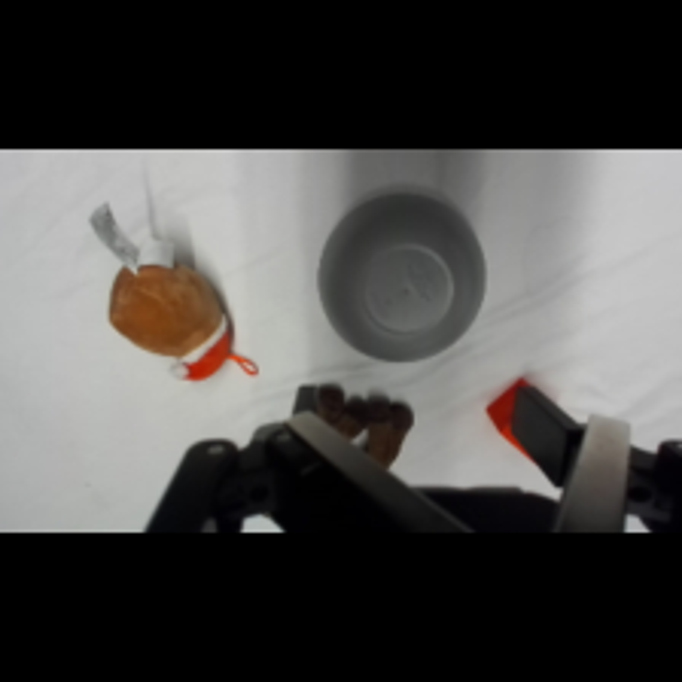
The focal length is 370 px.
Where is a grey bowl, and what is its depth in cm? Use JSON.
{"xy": [400, 278], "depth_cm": 33.4}
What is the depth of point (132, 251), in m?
0.328
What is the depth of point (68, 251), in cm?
40.2
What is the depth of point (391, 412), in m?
0.421
